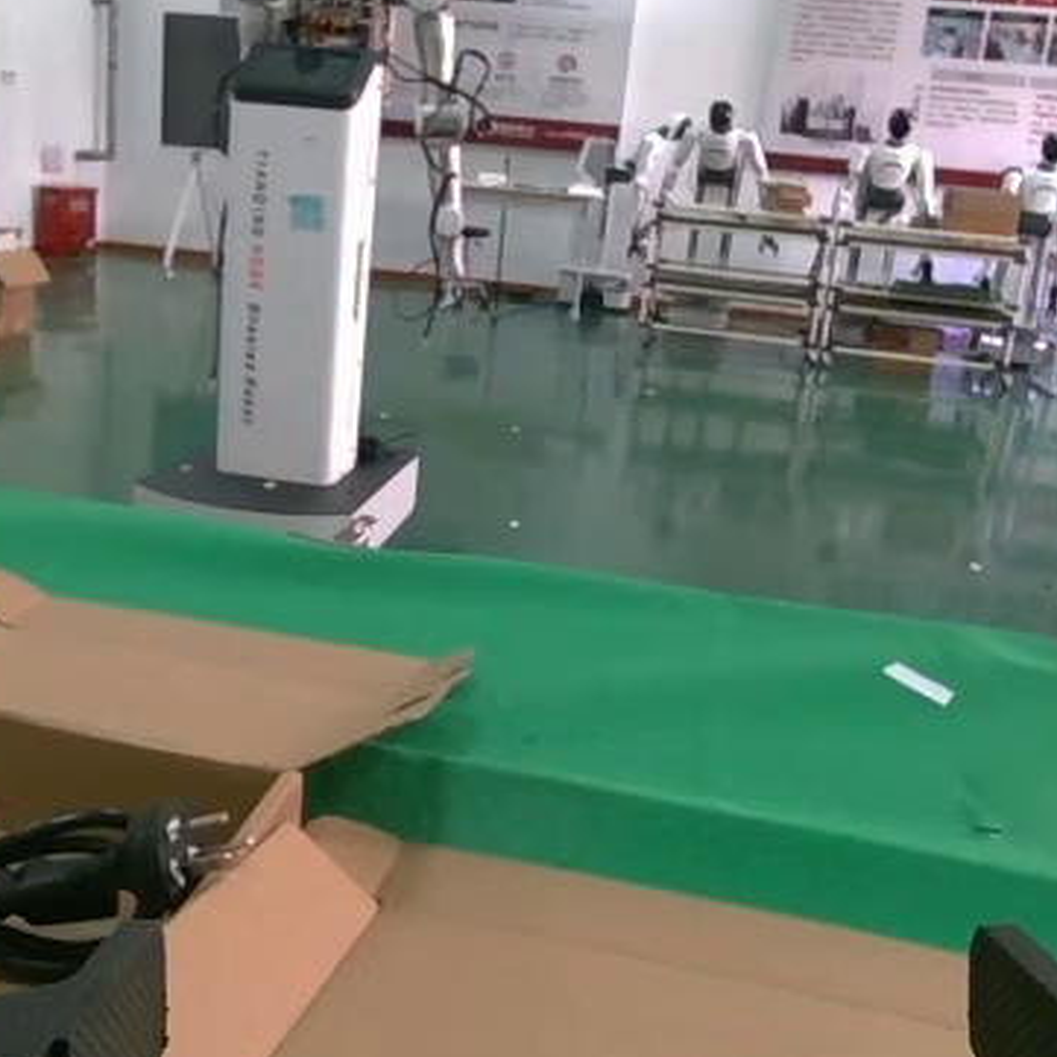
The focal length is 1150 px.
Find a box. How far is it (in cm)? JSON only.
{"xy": [973, 212], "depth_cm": 566.0}
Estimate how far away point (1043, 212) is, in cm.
546.6
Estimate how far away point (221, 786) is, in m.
0.44
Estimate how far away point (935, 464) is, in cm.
426.2
